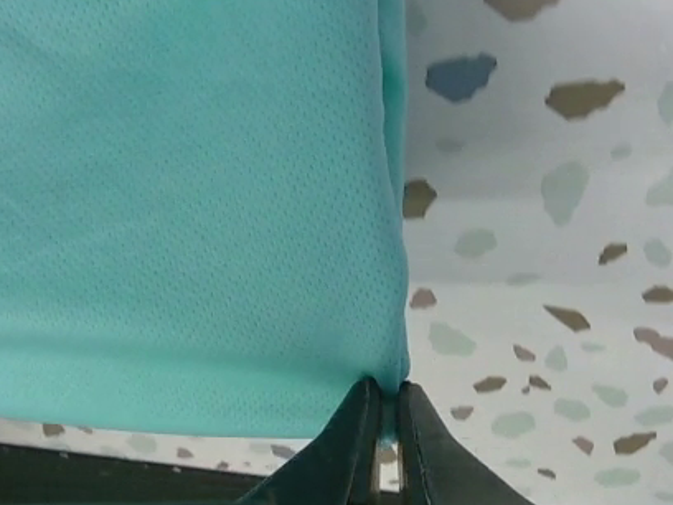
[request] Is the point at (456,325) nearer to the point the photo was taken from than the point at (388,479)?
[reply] yes
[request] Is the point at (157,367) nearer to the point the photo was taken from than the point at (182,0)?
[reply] no
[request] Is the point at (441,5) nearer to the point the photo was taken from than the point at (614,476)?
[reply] yes
